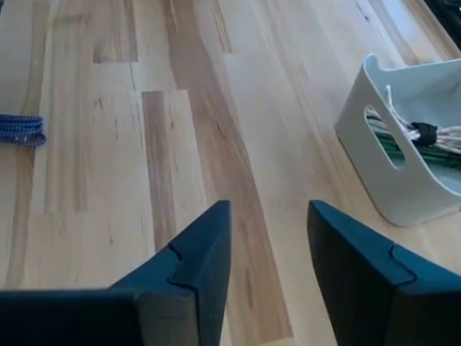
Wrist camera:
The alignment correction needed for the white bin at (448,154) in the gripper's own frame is 188 millimetres right and 59 millimetres down.
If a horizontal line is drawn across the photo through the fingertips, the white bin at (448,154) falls above it.
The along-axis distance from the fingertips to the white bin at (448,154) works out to 213 millimetres.
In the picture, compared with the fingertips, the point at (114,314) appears lower.
